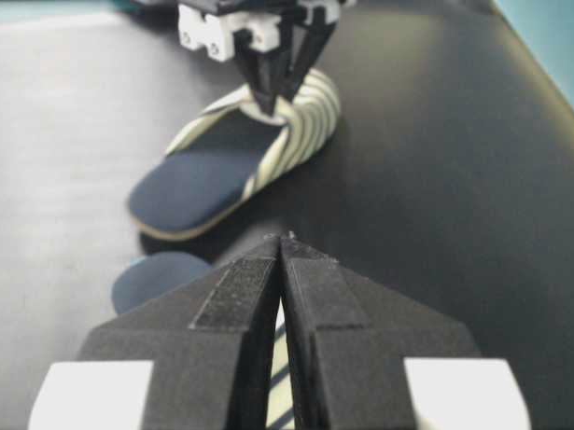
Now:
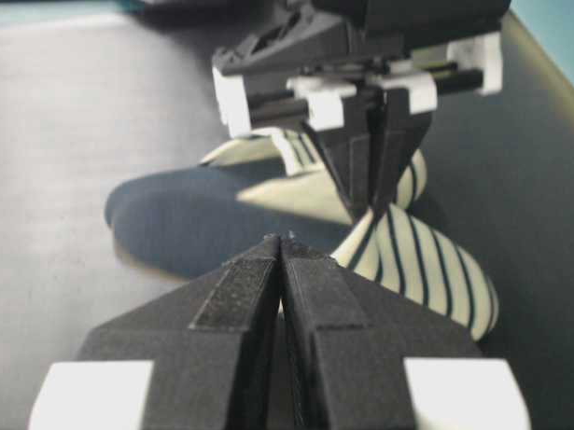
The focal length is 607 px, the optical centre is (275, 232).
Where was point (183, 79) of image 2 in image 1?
[178, 80]
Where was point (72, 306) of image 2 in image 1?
[66, 309]
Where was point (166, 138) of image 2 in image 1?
[161, 140]
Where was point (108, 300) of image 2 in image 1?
[102, 304]
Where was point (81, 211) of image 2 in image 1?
[76, 213]
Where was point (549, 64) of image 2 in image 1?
[542, 69]
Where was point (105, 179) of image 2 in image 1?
[99, 181]
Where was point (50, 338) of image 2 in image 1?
[45, 341]
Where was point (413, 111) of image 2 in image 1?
moved
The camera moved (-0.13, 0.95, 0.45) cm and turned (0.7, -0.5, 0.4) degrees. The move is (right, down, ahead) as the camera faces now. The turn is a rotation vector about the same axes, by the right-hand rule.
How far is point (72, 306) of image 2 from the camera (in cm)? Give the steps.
Same point in image 1: (66, 309)
Lens distortion: small
Corrected for the turn = (66, 309) rotated by (-0.7, 0.5, -0.4) degrees = (72, 318)
Disparity in y = 318 - 306 = 12 px
Pixels from centre = 318 - 232 = 86 px
Depth = (focal length * move down - pixels from centre * move ahead) / disparity = (607 * 0.95 - 86 * 0.45) / 12 = (576.65 - 38.7) / 12 = 537.95 / 12 = 44.8 cm
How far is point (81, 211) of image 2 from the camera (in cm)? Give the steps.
Same point in image 1: (76, 213)
Lens distortion: small
Corrected for the turn = (76, 213) rotated by (-0.7, 0.5, -0.4) degrees = (82, 222)
Disparity in y = 222 - 211 = 11 px
Pixels from centre = 222 - 232 = -10 px
Depth = (focal length * move down - pixels from centre * move ahead) / disparity = (607 * 0.95 - (-10) * 0.45) / 11 = (576.65 - (-4.5)) / 11 = 581.15 / 11 = 52.8 cm
